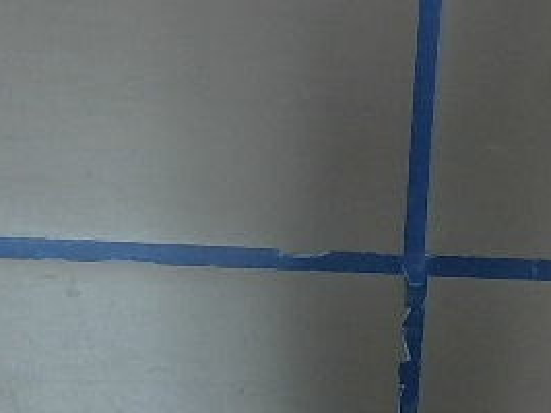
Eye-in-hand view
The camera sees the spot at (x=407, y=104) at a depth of 0.440 meters.
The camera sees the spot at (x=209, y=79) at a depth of 0.435 meters.
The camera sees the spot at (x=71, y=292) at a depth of 0.444 meters.
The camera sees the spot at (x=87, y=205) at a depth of 0.440 meters.
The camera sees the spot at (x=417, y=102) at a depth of 0.440 meters.
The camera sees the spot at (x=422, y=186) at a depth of 0.444 meters.
